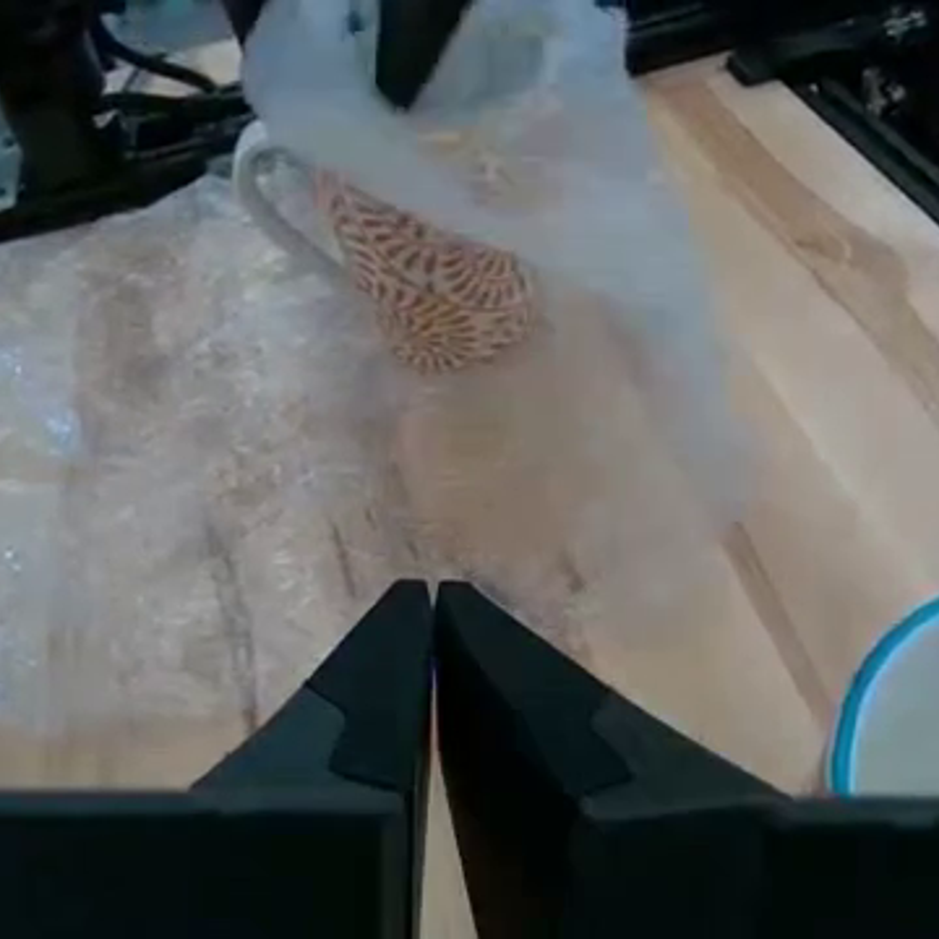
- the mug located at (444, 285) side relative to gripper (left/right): right
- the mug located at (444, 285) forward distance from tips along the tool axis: 8.7 in
